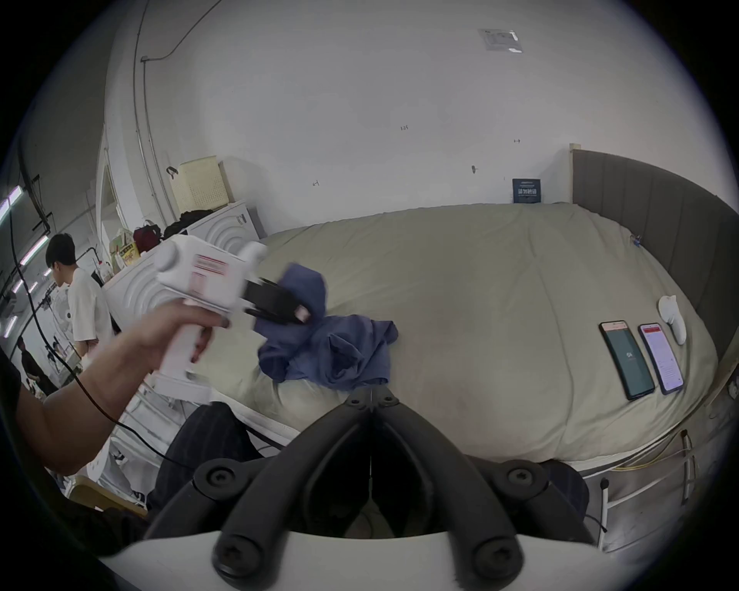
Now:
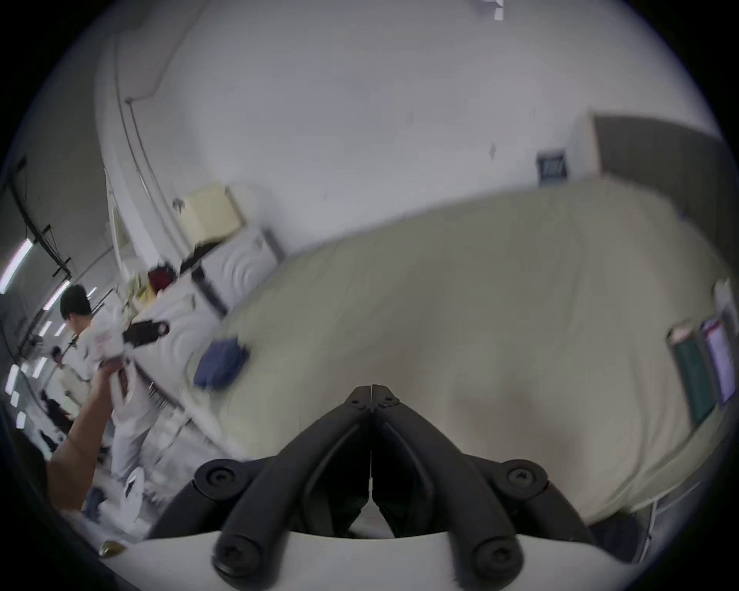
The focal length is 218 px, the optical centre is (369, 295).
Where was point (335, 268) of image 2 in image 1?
[314, 250]
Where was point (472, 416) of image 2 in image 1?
[417, 363]
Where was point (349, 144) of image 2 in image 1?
[345, 140]
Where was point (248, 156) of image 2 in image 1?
[248, 134]
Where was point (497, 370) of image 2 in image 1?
[440, 333]
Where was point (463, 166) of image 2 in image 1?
[445, 177]
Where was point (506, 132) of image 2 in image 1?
[490, 153]
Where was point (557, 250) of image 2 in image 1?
[509, 255]
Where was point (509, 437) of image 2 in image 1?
[446, 381]
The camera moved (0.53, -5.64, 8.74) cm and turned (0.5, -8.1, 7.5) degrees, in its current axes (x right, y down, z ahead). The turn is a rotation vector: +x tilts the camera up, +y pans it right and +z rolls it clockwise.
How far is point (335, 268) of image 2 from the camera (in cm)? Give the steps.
In image 1: (314, 250)
Lens distortion: small
With the camera's turn undone = (314, 250) rotated by (-0.5, 8.1, -7.5) degrees = (341, 259)
Shift in y = 259 - 268 = -9 px, too small to triangulate
Depth by eye ~ 87.1 cm
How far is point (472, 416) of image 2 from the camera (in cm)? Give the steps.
In image 1: (417, 363)
Lens distortion: too large to triangulate
Depth by eye ~ 23.3 cm
